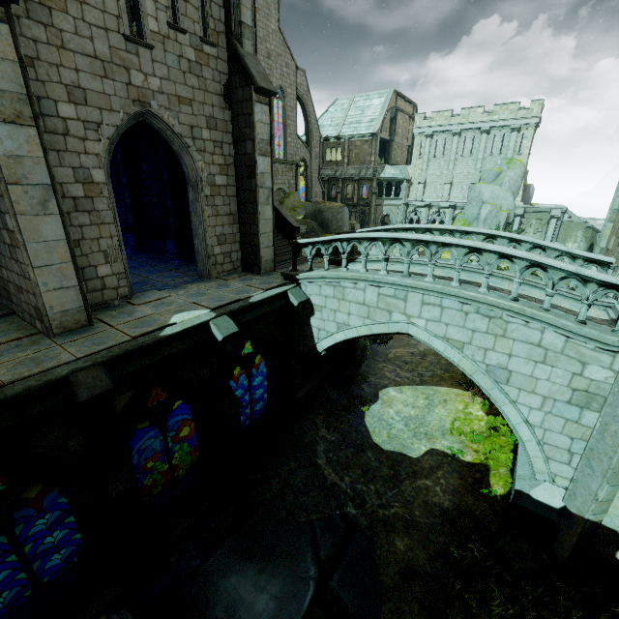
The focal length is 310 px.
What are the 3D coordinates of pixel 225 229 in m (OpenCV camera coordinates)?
(-3.06, -2.92, 11.33)

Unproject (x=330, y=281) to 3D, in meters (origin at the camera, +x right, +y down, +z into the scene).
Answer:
(0.69, -0.91, 10.27)

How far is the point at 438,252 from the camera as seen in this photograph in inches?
326

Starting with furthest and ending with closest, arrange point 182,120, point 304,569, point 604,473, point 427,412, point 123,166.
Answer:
point 123,166 > point 427,412 > point 182,120 > point 304,569 > point 604,473

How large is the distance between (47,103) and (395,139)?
48476 mm

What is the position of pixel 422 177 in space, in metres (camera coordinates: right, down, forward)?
(15.36, -18.00, 42.19)

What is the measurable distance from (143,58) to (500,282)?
11.9 metres

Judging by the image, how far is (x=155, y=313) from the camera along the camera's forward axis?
807 centimetres

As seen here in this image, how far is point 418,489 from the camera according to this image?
1038 centimetres

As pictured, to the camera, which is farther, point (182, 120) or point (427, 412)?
point (427, 412)

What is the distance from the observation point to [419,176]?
1672 inches

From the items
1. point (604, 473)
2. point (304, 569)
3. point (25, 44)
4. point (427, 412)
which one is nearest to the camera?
point (25, 44)

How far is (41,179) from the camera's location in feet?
20.0

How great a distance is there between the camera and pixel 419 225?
439 inches

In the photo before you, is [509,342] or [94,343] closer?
[94,343]

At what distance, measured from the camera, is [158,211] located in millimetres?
14797

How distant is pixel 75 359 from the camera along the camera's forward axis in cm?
597

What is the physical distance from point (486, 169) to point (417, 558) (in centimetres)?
4203

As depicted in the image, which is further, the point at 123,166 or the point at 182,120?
the point at 123,166

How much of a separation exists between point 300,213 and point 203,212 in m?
25.5

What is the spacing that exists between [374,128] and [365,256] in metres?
40.1

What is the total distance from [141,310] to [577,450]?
11.5 meters

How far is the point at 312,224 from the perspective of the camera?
17.6m
